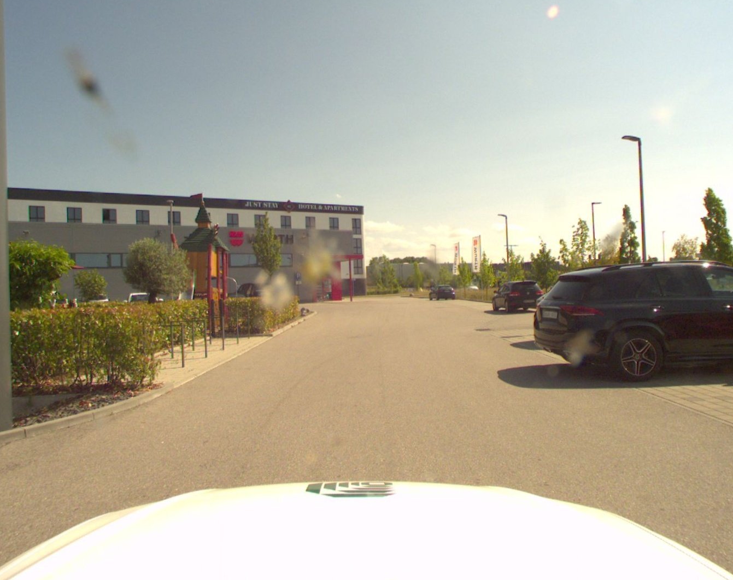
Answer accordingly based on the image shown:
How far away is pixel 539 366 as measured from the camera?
379 inches

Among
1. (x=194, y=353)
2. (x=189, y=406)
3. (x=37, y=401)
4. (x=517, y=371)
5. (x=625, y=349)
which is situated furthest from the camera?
(x=194, y=353)

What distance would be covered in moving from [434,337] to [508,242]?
22807 mm

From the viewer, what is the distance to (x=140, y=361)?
7335mm

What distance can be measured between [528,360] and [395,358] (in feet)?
8.35

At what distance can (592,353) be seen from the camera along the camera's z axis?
8170 mm

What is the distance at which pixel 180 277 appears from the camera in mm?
14960

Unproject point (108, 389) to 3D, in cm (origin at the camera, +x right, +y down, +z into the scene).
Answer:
(-364, 138, 728)

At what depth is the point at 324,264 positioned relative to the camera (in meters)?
53.9

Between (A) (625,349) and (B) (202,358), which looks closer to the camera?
(A) (625,349)

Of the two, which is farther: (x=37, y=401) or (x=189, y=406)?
(x=37, y=401)

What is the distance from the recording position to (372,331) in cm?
1722

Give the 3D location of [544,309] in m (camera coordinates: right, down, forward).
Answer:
(2.93, 0.32, 9.00)

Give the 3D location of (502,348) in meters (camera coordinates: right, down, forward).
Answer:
(3.05, 1.31, 12.27)

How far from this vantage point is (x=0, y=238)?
6.00 meters

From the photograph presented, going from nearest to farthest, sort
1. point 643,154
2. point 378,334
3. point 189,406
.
point 189,406
point 378,334
point 643,154

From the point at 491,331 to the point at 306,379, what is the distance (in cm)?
932

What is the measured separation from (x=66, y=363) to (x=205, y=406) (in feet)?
7.05

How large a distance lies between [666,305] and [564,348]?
61.7 inches

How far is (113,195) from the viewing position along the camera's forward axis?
6696 centimetres

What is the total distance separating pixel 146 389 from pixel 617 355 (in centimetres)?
688

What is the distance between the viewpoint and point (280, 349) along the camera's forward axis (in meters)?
12.6
